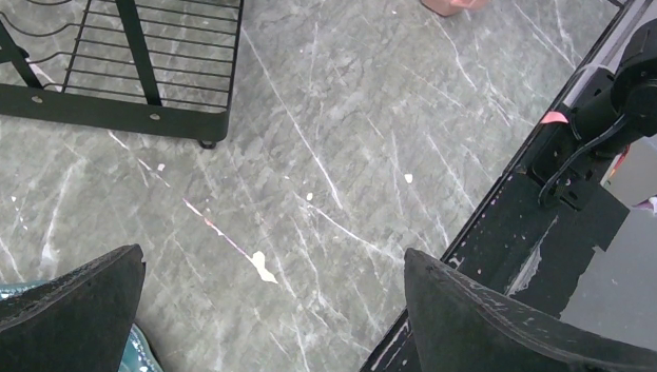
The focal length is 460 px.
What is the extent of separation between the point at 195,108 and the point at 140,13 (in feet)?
0.427

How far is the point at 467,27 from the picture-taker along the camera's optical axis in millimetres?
579

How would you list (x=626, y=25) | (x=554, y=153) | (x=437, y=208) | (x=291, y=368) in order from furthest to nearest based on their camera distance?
(x=626, y=25)
(x=554, y=153)
(x=437, y=208)
(x=291, y=368)

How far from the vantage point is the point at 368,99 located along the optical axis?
1.644ft

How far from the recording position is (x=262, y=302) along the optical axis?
1.277ft

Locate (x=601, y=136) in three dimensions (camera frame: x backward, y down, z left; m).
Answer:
(-0.492, -0.050, -0.279)

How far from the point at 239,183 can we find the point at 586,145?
0.368m

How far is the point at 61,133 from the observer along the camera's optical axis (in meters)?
0.405

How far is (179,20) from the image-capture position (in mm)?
484

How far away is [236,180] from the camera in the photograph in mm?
428

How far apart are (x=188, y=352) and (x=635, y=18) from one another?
0.707 m

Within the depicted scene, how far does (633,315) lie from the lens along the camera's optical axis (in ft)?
1.537

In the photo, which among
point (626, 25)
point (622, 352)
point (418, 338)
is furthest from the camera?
point (626, 25)

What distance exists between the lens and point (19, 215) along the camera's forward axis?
0.368m

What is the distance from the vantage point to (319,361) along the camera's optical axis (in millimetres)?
382

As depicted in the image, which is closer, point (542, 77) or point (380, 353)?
point (380, 353)

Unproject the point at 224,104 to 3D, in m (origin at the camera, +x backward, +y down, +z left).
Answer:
(-0.457, -0.082, 0.106)

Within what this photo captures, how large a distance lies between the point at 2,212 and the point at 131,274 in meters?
0.319

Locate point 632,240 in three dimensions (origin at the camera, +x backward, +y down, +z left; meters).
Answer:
(-0.504, 0.059, -0.320)

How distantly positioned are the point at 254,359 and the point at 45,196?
0.760 ft

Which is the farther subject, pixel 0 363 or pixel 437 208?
pixel 437 208

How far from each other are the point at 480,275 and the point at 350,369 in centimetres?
15.8

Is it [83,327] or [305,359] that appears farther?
[305,359]
